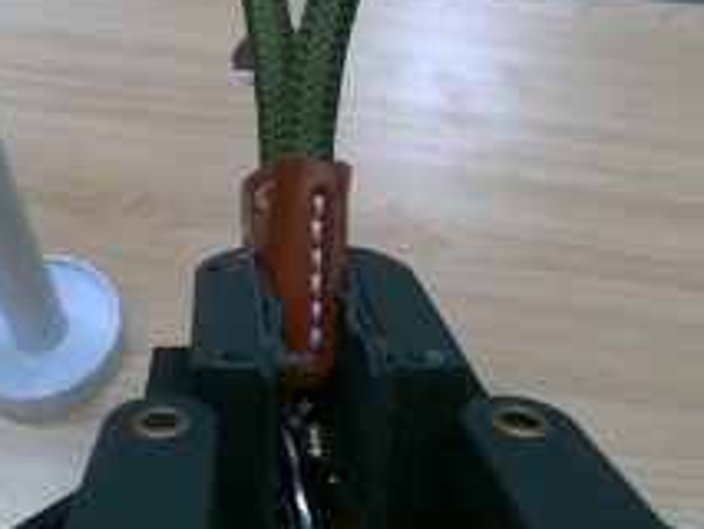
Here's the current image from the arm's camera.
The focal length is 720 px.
> Quick one: depth of the brown leather sleeve at column 302, row 246?
Along the camera's viewing axis, the brown leather sleeve at column 302, row 246 is 9.6 cm out.
> What's the camera's distance to the surface at column 166, row 186?
Judging by eye, the surface at column 166, row 186 is 29.8 cm from the camera.
> Between the surface at column 477, row 490 and the surface at column 18, row 11, what's closest to the camera?
Out of the surface at column 477, row 490 and the surface at column 18, row 11, closest to the camera is the surface at column 477, row 490.
> Which is the more distant of the surface at column 583, row 153 and the surface at column 411, row 438?
Between the surface at column 583, row 153 and the surface at column 411, row 438, the greater distance from the camera belongs to the surface at column 583, row 153.
> Give me the range from the camera to the surface at column 580, row 335.
Along the camera's viewing axis, the surface at column 580, row 335 is 27.9 cm out.
> Could you estimate how far the surface at column 467, row 160 is from the camera?
The surface at column 467, row 160 is at a depth of 32.5 cm.
> Estimate the true distance between the brown leather sleeve at column 302, row 246 and the surface at column 583, row 153.
The actual distance between the brown leather sleeve at column 302, row 246 and the surface at column 583, row 153 is close to 26.6 cm.
